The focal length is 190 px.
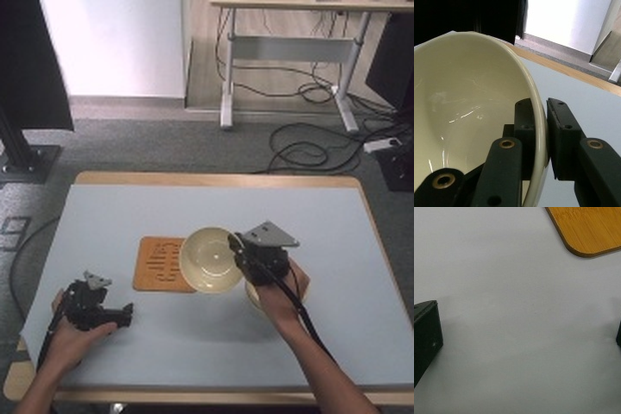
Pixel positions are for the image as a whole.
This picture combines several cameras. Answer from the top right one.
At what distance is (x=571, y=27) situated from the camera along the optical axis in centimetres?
173.5

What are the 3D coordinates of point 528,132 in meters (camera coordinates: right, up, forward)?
(0.005, -0.012, 0.078)

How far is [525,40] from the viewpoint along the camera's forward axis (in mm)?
2071

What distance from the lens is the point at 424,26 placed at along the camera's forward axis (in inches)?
48.64

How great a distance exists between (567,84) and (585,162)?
1.129ft

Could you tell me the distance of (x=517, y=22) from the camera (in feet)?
4.771

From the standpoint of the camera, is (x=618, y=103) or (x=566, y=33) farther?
(x=566, y=33)

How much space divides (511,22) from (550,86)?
1237 mm

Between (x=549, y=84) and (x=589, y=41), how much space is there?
61.36 inches

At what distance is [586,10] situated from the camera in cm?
158.8

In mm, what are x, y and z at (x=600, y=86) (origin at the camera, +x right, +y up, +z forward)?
(187, 38, 415)

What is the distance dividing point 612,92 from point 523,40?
1.817 m

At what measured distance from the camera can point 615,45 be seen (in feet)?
6.984

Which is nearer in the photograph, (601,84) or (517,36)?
(601,84)

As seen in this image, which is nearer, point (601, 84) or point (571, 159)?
point (571, 159)

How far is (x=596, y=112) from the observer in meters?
0.335

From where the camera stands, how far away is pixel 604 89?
407mm
